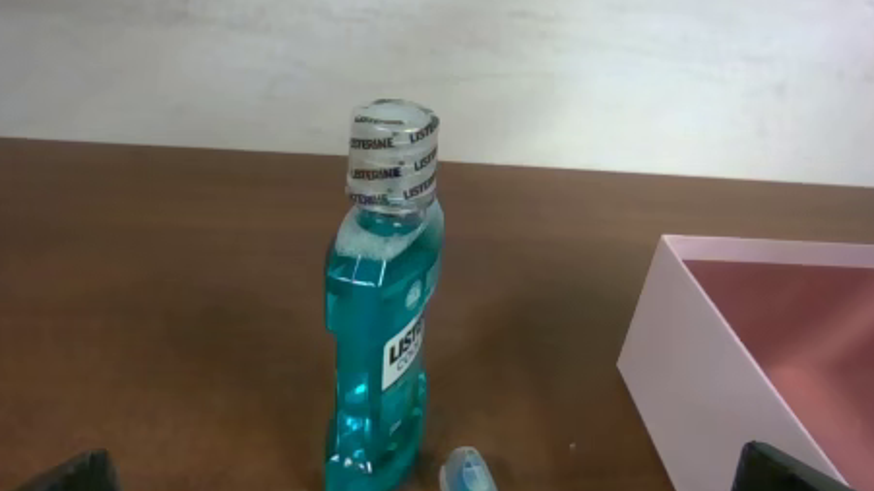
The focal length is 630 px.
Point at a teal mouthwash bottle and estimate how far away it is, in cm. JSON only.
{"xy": [388, 237], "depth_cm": 22.4}
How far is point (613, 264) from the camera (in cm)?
48.9
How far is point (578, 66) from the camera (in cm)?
59.2
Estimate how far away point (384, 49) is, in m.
0.57
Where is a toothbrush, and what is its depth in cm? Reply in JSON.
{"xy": [466, 486], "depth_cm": 27.6}
